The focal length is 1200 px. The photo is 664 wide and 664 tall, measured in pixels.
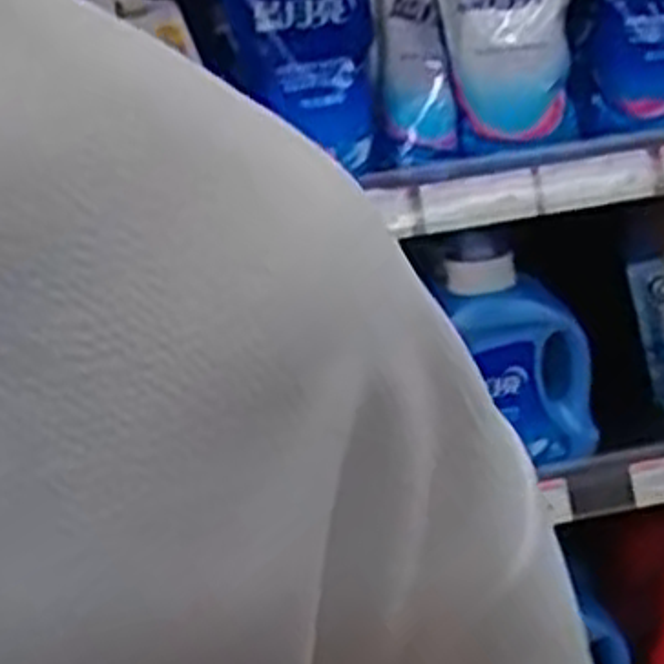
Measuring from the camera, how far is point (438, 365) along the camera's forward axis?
23.8cm

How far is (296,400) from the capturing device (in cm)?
21.3

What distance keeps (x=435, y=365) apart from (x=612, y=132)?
80.4 centimetres

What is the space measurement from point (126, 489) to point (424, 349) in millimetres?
65

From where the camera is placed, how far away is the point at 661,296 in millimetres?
1136

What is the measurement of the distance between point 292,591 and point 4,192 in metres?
0.087

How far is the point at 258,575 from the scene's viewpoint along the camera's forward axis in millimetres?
215

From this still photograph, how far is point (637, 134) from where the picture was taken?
0.985 metres

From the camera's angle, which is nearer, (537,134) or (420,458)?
(420,458)

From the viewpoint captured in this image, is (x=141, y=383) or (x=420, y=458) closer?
(x=141, y=383)

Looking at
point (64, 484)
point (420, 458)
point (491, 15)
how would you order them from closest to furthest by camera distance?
point (64, 484)
point (420, 458)
point (491, 15)

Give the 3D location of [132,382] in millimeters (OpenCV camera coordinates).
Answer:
(-33, 8, 202)

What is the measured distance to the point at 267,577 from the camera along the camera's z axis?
216 mm

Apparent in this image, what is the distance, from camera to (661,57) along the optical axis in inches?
38.30

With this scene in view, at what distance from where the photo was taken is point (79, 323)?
200 mm

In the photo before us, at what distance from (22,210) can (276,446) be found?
0.057 meters

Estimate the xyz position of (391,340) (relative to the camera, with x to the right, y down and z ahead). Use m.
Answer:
(0.011, 0.002, 0.227)

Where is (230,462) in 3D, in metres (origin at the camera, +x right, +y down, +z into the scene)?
(-0.017, 0.023, 0.208)

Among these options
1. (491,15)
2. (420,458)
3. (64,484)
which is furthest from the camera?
(491,15)

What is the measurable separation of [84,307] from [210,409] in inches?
1.06

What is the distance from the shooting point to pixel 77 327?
20.0cm

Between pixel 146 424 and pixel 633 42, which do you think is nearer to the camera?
pixel 146 424

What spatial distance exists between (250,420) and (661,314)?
3.248 feet
